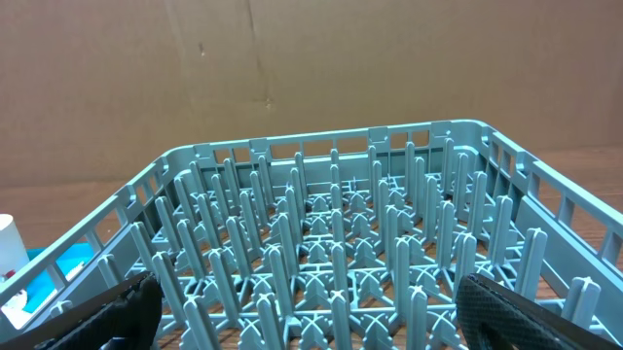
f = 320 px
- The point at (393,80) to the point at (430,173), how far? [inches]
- 6.9 inches
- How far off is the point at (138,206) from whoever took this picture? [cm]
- 40.4 centimeters
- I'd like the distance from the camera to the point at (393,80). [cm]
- 54.6 centimeters
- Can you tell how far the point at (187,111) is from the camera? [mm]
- 610 millimeters
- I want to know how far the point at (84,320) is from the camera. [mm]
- 64 millimeters
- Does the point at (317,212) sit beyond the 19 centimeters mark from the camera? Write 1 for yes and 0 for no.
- 1
